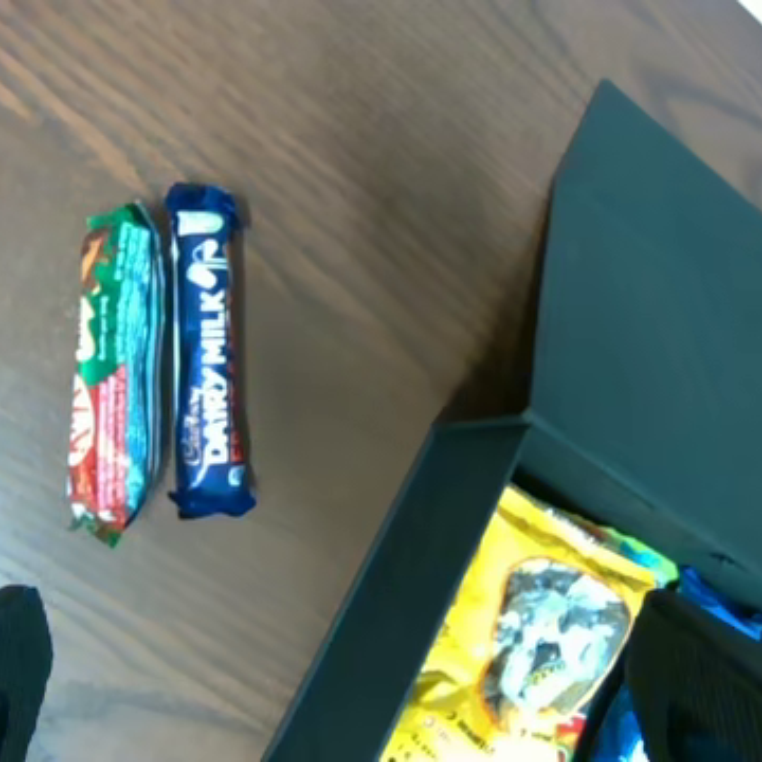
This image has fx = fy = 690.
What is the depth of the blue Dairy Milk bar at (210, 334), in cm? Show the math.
Real size ≈ 14.4 cm
Edges: (208, 184), (213, 514)
Size in pixels = √((213 − 208)² + (514 − 184)²) = 330 px
Distance from the camera = focal length × real size / size in pixels = 690 × 14.4 / 330 = 30.1 cm
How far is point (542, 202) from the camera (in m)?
0.390
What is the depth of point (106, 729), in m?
0.290
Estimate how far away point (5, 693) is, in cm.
8.5
